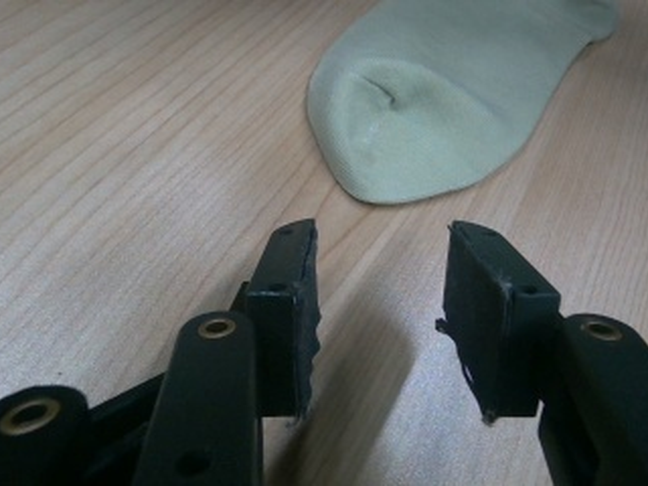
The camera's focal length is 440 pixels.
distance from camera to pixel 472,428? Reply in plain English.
Pixel 472,428 has a depth from the camera of 10.9cm.
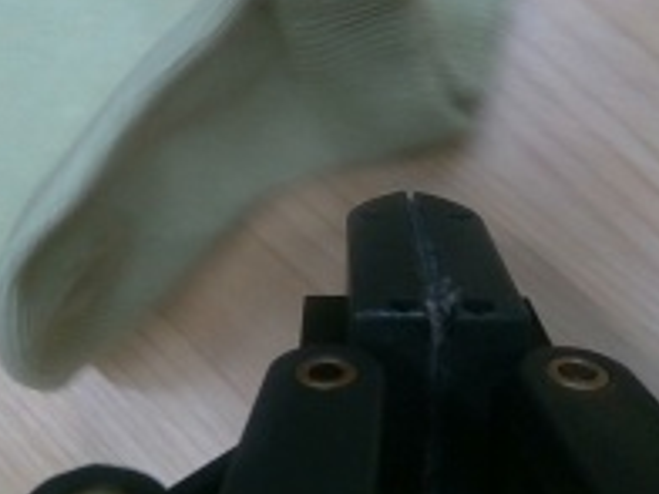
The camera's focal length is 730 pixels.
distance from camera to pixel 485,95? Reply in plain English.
Pixel 485,95 has a depth from the camera of 12.0cm.
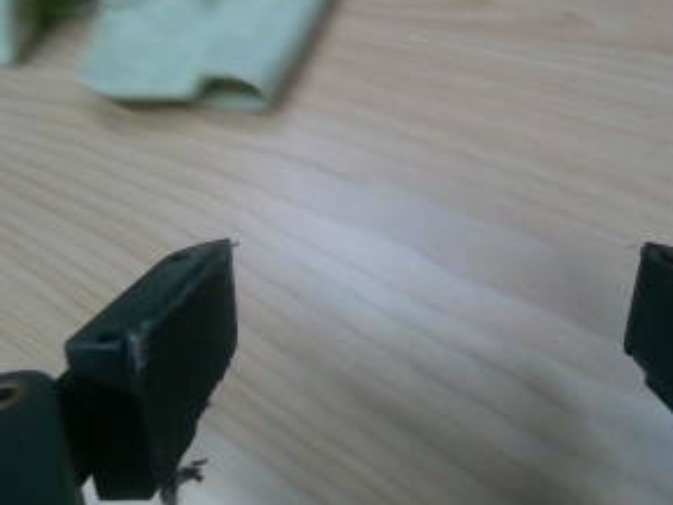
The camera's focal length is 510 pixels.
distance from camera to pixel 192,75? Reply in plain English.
Pixel 192,75 has a depth from the camera of 18.9cm.
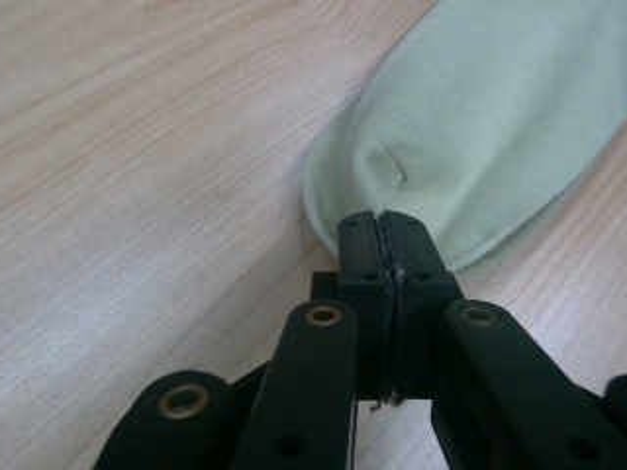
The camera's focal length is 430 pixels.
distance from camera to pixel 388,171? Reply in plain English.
Pixel 388,171 has a depth from the camera of 12.1cm.
